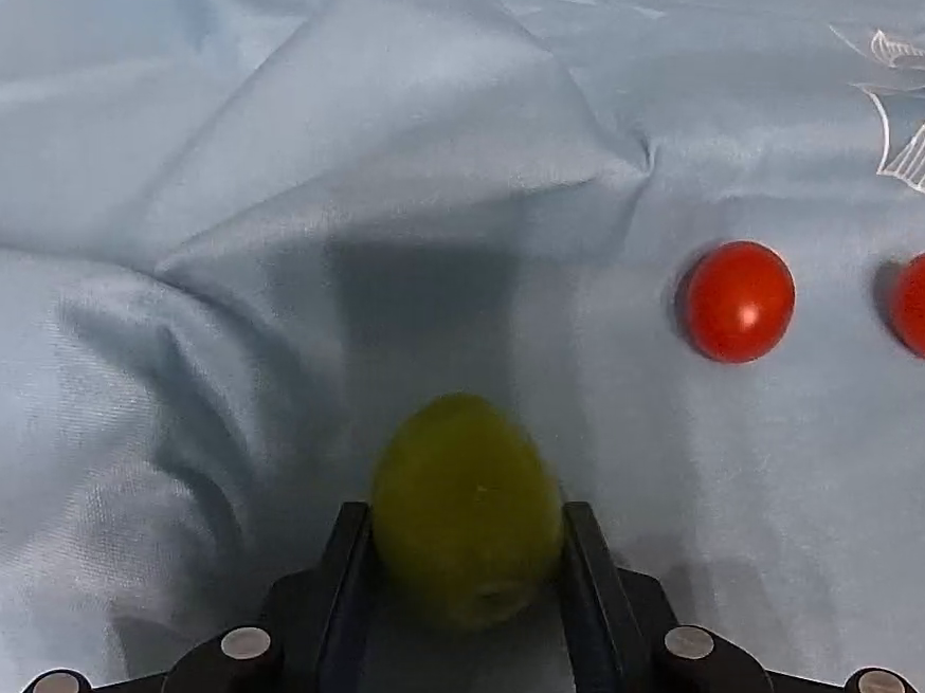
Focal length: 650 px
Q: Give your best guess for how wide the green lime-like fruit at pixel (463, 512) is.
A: Measured across, the green lime-like fruit at pixel (463, 512) comes to 3.2 centimetres.
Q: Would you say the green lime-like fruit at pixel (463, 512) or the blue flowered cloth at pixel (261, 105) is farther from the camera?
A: From the camera's viewpoint, the farther of the green lime-like fruit at pixel (463, 512) and the blue flowered cloth at pixel (261, 105) is the blue flowered cloth.
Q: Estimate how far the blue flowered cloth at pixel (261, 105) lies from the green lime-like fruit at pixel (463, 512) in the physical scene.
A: The distance from the green lime-like fruit at pixel (463, 512) to the blue flowered cloth at pixel (261, 105) is 11.6 centimetres.
